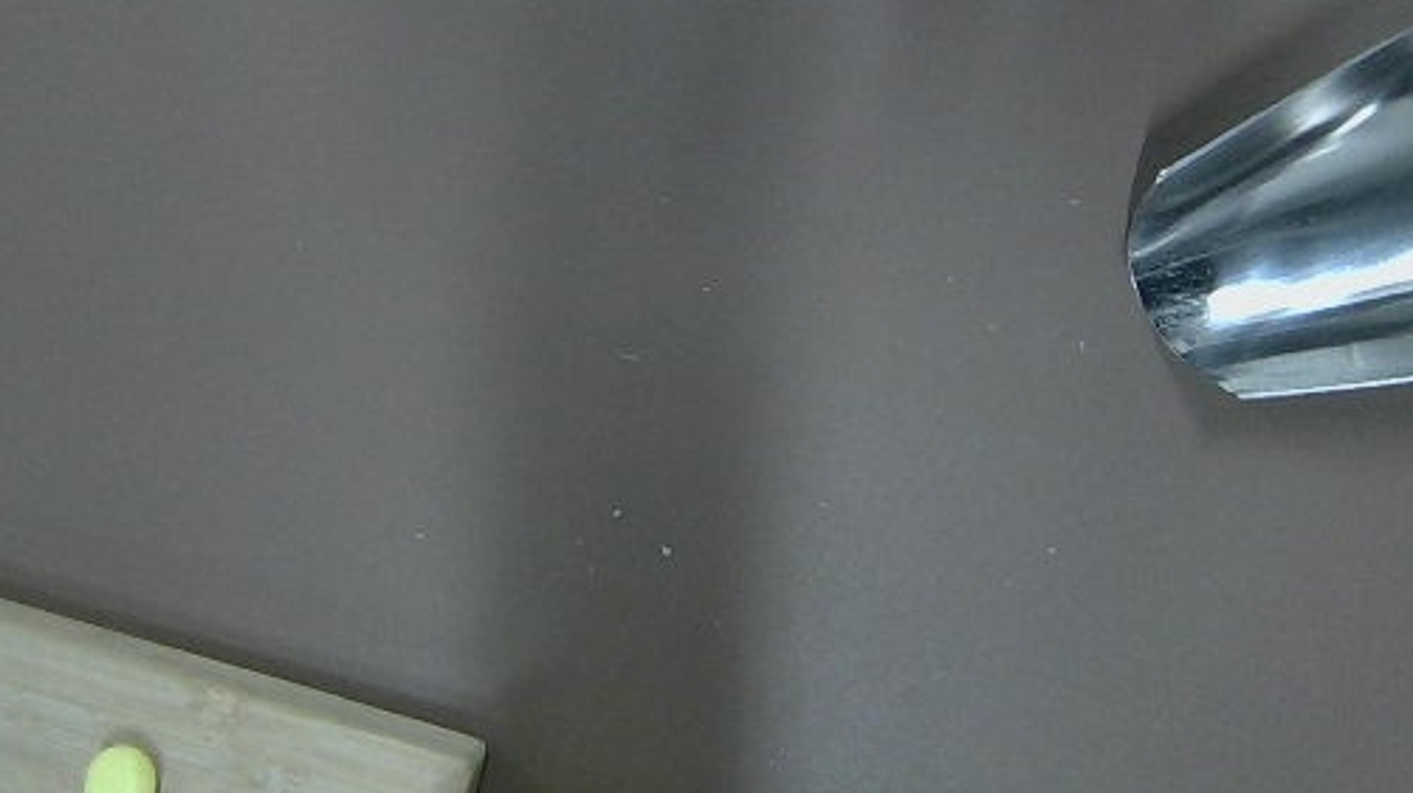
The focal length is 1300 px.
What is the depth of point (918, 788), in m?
0.400
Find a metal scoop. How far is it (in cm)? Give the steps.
Location: (1397, 227)
Opposite edges: (1355, 59), (1397, 381)
Size in the image = √((1397 − 1355)² + (381 − 59)²) = 325 px
Physical size ≈ 8.9 cm
Distance from the camera = focal length × physical size / size in the image = 1300 × 8.9 / 325 = 35.6 cm
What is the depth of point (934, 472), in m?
0.397
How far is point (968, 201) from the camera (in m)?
0.394
